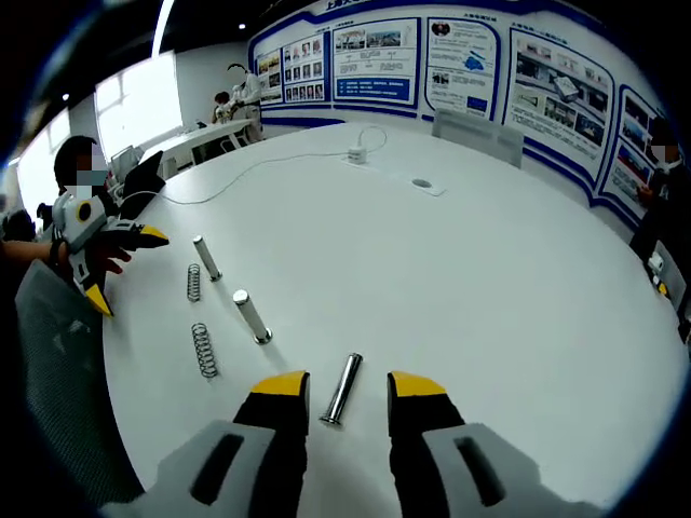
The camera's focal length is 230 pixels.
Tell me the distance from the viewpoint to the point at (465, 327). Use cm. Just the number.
19.1
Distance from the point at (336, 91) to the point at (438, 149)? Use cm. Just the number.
238.7
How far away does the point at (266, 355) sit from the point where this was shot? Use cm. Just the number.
17.2
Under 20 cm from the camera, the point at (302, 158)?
no
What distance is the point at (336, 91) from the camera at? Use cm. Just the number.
219.7
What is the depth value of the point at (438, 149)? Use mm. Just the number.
660
